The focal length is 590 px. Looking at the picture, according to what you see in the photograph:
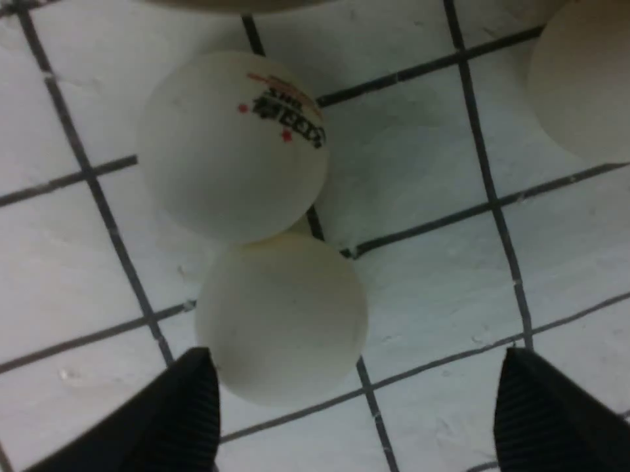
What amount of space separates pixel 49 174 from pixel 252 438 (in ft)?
0.28

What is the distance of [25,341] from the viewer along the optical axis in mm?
153

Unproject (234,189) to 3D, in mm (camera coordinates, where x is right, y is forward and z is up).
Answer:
(-15, 115, 9)

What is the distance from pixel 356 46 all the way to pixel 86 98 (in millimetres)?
65

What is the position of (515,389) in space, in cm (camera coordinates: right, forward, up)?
(3.6, 10.5, -2.8)

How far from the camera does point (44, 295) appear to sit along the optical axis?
15.1 cm

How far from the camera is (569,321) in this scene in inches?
6.38

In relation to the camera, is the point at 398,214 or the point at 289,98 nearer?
the point at 289,98

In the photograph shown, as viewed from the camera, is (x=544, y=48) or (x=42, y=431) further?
(x=42, y=431)

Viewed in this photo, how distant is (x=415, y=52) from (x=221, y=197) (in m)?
0.06

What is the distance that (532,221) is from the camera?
15.5 cm

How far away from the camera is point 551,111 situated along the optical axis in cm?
13.3

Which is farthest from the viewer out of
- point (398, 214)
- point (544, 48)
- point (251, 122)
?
point (398, 214)

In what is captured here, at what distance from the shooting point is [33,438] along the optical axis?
15.8 centimetres

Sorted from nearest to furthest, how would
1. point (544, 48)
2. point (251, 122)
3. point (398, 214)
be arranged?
point (251, 122) → point (544, 48) → point (398, 214)

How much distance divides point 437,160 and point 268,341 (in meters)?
0.07

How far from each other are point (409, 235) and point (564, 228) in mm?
42

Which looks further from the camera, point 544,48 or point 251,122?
point 544,48

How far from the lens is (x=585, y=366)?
0.17 m

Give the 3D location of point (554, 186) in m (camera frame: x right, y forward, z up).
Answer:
(0.063, 0.154, 0.013)

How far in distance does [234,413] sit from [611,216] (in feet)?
0.38

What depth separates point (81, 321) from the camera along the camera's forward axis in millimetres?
153

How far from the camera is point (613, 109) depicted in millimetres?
118
